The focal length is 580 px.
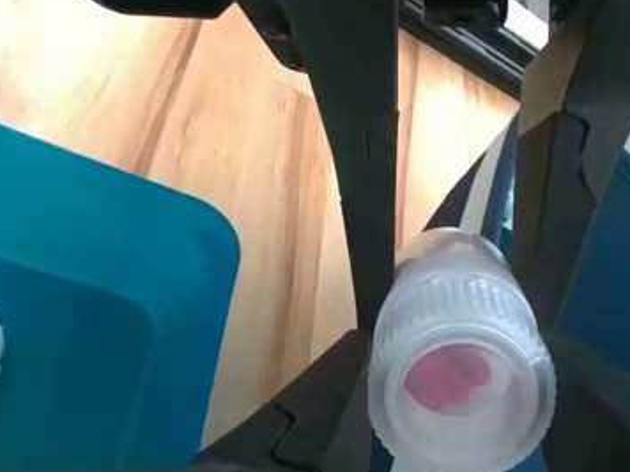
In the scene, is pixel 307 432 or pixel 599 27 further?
pixel 599 27

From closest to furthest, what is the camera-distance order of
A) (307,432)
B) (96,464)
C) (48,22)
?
(307,432), (96,464), (48,22)

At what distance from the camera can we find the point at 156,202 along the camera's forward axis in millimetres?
214

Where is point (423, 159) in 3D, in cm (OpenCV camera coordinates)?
(7.8, -5.4, 40.0)

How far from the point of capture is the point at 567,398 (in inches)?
3.14

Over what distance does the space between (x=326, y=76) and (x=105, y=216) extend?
14.1 centimetres

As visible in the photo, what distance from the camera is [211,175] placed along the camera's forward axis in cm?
30.7

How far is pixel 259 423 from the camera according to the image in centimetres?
6.9

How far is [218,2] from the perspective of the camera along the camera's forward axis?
0.146m

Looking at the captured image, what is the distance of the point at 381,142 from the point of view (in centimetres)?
10.8

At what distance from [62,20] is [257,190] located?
127 mm

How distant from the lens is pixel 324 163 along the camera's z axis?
0.351m

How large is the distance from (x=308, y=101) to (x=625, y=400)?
12.76 inches

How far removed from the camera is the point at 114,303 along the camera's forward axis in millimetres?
248

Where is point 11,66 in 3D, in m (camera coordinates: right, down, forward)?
(-0.136, -0.077, 0.285)

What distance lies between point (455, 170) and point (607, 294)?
5.87 inches

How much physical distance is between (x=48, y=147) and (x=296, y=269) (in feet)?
0.443

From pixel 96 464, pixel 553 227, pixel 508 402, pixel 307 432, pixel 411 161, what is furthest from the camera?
pixel 411 161

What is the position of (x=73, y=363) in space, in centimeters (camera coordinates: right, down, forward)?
(-8.9, 4.8, 23.0)

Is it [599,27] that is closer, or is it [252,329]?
[599,27]

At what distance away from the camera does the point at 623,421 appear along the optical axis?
6.4 centimetres

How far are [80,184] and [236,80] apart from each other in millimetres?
161
